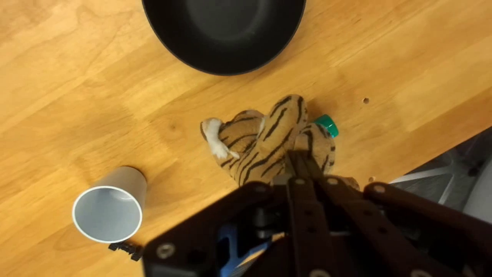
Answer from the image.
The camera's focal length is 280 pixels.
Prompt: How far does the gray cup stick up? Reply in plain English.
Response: Its top is 8.2 cm up.

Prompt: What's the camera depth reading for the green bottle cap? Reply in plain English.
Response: Around 38.3 cm.

